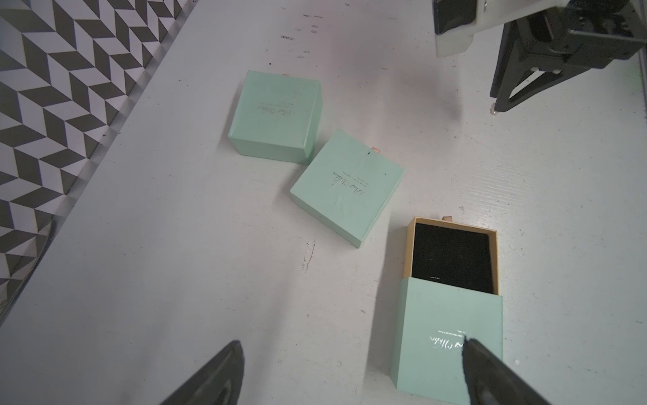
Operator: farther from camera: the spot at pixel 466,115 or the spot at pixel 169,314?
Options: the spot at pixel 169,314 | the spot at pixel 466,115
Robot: the spot at pixel 466,115
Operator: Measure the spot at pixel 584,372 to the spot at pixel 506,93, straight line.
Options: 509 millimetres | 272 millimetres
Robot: 272 millimetres
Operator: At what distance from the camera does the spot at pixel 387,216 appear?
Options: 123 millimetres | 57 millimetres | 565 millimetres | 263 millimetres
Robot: 263 millimetres
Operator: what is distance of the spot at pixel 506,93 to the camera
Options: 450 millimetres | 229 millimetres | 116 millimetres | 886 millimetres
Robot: 229 millimetres
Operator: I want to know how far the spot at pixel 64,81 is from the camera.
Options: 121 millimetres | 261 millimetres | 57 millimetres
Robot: 261 millimetres
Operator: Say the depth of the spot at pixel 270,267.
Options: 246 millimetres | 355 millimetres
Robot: 246 millimetres
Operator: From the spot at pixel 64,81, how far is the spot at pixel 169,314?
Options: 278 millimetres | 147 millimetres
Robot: 278 millimetres
